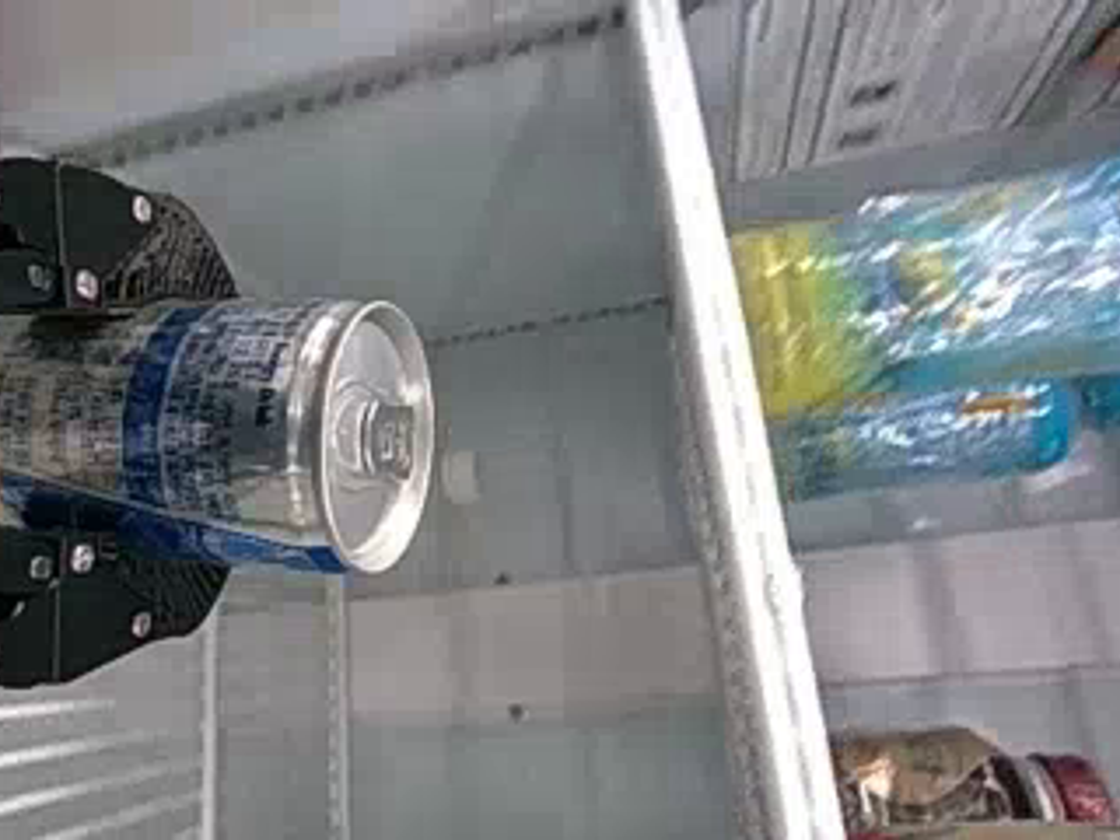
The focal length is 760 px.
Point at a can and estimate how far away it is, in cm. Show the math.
Position in the image: (159, 428)
Edges: (138, 313), (138, 547)
Size in the image = 547 - 313 = 234 px
Real size ≈ 4.2 cm
Depth = focal length × real size / size in the image = 760 × 4.2 / 234 = 13.6 cm
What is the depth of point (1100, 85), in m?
0.36
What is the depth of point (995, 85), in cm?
35.8
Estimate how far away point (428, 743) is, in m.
0.54
